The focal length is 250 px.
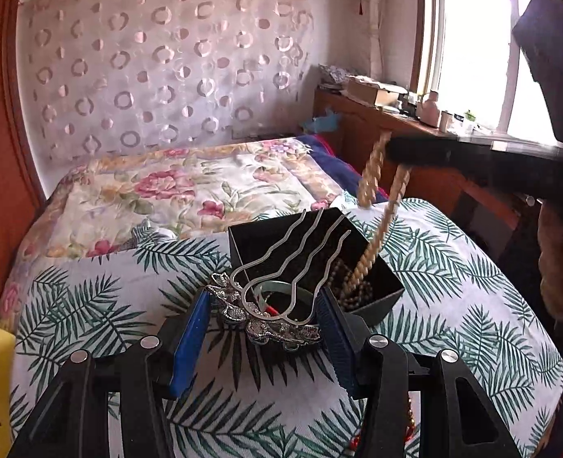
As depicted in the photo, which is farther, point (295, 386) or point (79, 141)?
point (79, 141)

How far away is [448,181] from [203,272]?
53.88 inches

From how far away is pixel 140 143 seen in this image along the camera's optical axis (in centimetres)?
166.3

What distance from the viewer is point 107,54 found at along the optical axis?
113.0 centimetres

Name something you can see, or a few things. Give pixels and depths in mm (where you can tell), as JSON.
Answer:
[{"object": "floral quilt", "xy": [191, 189], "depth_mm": 944}, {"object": "palm-leaf bedspread", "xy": [101, 299], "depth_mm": 217}, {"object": "green bangle", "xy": [286, 290]}, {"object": "silver hair comb", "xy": [235, 307]}, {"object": "black box", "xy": [253, 238], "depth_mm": 255}, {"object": "cluttered wooden ledge", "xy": [388, 115], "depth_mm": 1407}]

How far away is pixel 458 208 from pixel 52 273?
5.240 ft

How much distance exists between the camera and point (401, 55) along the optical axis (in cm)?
149.1

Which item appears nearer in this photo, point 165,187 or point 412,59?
point 165,187

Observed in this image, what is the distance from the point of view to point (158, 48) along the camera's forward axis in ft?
4.245

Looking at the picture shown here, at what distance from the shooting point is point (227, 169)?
109.5 cm

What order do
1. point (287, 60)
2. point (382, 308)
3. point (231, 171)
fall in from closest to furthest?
1. point (382, 308)
2. point (231, 171)
3. point (287, 60)

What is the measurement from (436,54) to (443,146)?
2102 millimetres

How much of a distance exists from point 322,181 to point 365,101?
38.16 inches

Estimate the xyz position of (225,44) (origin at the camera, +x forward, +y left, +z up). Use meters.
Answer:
(1.480, 0.393, 1.376)

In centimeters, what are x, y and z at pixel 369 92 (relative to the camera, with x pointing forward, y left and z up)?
(149.6, -63.1, 94.7)

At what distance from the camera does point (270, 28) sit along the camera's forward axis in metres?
1.506

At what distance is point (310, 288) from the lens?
0.249 metres

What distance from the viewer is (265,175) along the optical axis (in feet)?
3.532
